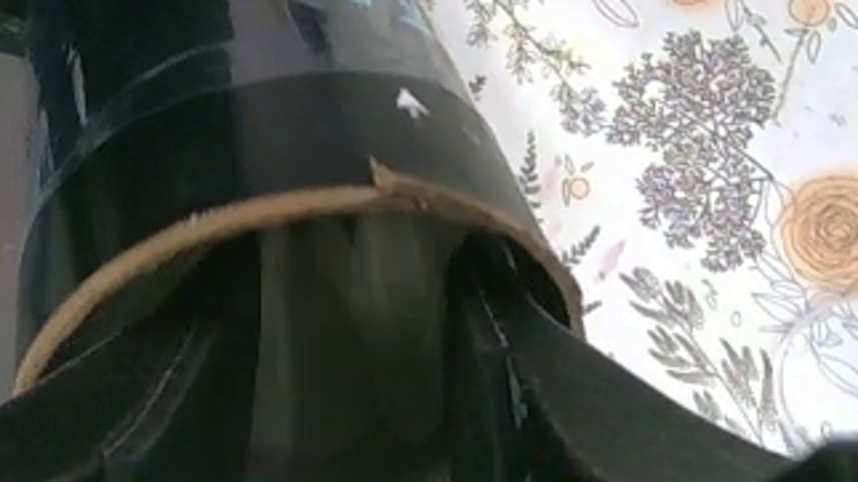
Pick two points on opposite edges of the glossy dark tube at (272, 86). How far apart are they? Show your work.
Physical span ≈ 5.4 cm
Endpoints: (36, 83), (462, 89)
Apparent span = √((462 - 36)² + (89 - 83)²) = 426 px
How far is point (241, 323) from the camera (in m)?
0.124
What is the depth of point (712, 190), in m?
0.373
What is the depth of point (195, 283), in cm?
12.0
